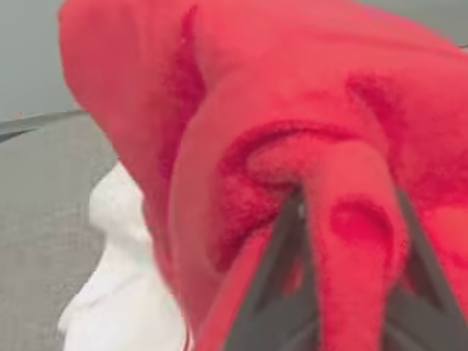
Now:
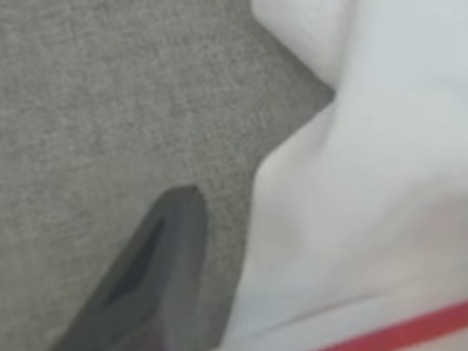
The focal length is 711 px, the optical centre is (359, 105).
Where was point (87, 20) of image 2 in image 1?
out of view
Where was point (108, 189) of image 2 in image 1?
out of view
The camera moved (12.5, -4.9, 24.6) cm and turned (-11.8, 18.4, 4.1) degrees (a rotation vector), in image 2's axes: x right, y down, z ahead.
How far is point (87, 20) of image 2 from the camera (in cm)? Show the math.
Match in image 1: out of view, so can't triangulate
Estimated depth ≈ 14.4 cm
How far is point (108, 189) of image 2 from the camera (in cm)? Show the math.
Match in image 1: out of view, so can't triangulate
Estimated depth ≈ 12.8 cm
